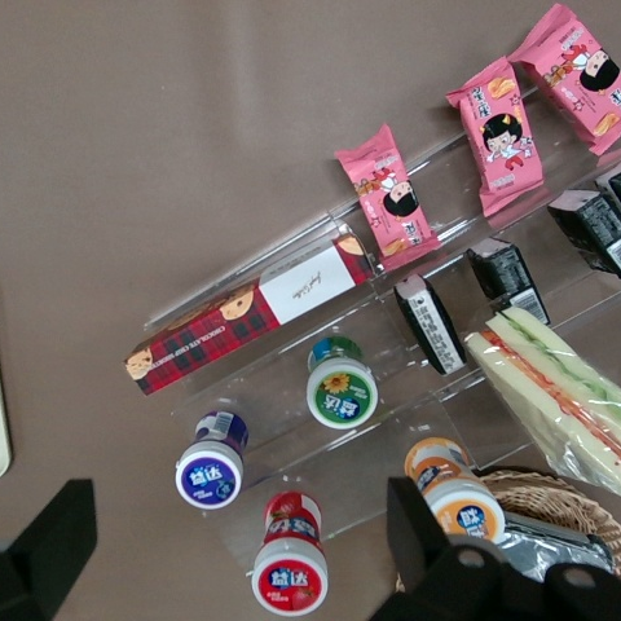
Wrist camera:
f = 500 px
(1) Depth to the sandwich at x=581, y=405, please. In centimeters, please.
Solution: 33.1
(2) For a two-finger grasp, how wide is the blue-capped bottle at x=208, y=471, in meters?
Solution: 0.051
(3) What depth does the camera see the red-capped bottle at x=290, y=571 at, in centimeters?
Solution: 35.3
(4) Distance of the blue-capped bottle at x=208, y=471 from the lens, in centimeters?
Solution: 40.7
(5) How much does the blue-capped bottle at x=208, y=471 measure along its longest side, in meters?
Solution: 0.094
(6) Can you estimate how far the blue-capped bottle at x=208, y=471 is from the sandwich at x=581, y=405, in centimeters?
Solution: 27.9
